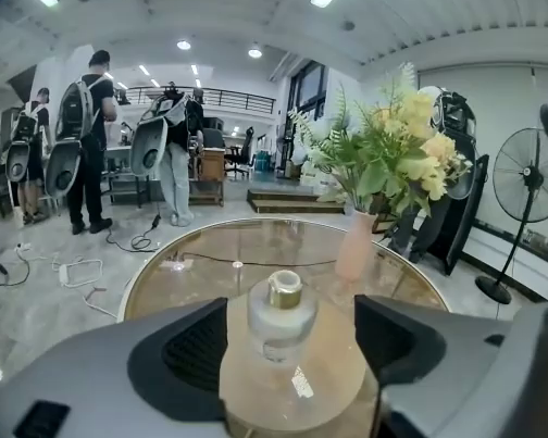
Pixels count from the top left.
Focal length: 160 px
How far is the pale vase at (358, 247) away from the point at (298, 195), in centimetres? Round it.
Roughly 235 centimetres.
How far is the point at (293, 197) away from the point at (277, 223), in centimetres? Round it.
Roughly 204 centimetres.
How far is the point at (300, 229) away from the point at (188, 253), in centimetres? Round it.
Roughly 36 centimetres.
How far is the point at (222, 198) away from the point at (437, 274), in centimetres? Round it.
Roughly 265 centimetres.
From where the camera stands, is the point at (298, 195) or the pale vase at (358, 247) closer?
I'd say the pale vase at (358, 247).
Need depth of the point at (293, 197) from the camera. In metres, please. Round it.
Close to 2.55 metres.
